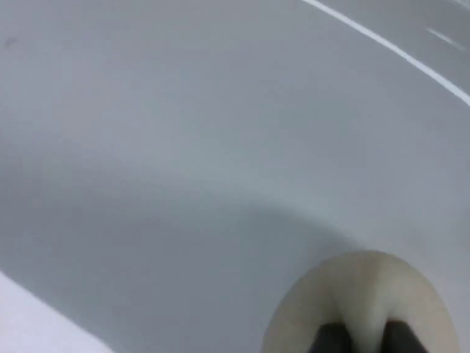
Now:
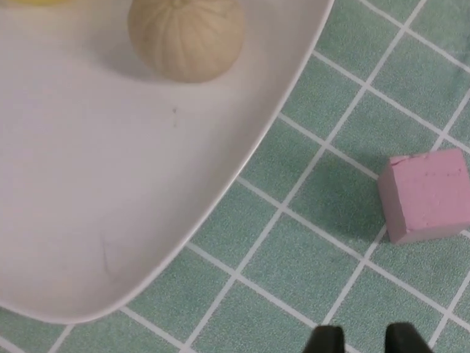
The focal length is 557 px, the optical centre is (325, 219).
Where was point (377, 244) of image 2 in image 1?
out of view
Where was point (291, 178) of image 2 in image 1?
out of view
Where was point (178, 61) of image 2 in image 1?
out of view
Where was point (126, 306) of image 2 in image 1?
out of view
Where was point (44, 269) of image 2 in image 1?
out of view
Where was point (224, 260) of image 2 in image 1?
out of view
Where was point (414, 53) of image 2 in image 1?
out of view
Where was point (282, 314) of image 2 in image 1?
out of view
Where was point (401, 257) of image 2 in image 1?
out of view
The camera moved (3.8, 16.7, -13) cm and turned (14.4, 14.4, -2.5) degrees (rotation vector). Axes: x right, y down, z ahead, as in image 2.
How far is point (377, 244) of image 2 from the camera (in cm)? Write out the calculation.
Match in image 1: out of view, so can't triangulate
Depth ≈ 26.5 cm
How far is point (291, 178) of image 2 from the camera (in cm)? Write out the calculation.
Match in image 1: out of view, so can't triangulate
Depth ≈ 26.7 cm
